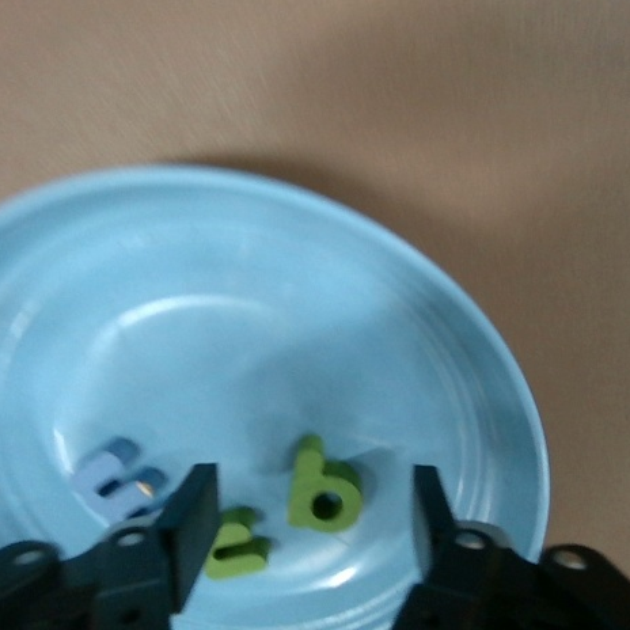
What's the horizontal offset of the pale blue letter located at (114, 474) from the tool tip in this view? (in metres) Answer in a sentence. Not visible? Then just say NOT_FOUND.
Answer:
The arm's lateral step to align the jaws with the pale blue letter located at (114, 474) is 0.067 meters to the left.
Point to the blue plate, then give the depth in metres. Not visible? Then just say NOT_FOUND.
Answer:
(249, 304), 0.157 meters
